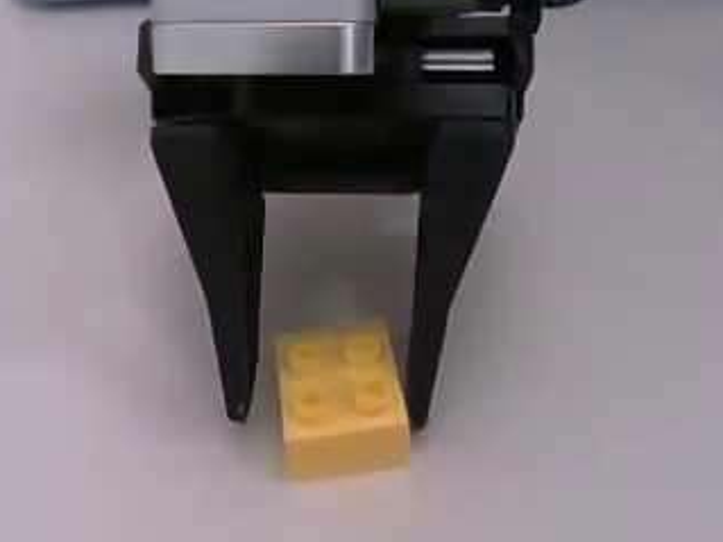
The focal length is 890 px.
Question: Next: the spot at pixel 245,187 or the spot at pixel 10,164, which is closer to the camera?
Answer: the spot at pixel 245,187

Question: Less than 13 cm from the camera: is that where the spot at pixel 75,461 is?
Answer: no

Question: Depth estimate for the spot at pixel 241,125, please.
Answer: 21.9 cm

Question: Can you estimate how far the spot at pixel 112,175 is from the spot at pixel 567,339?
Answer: 18.3 cm

